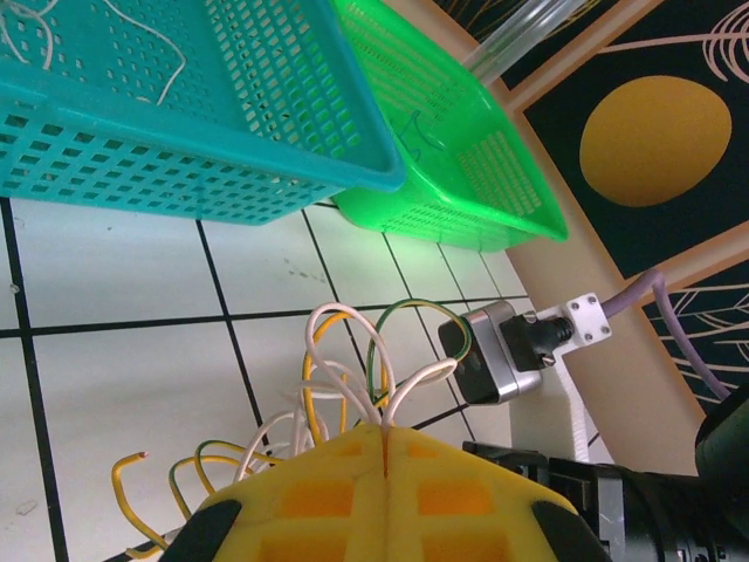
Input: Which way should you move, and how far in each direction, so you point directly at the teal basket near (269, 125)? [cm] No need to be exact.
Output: 8 cm to the left, 2 cm up
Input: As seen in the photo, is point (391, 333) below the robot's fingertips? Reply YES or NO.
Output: NO
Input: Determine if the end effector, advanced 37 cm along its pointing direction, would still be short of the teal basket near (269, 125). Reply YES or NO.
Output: NO
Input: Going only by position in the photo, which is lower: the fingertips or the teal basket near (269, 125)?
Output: the fingertips
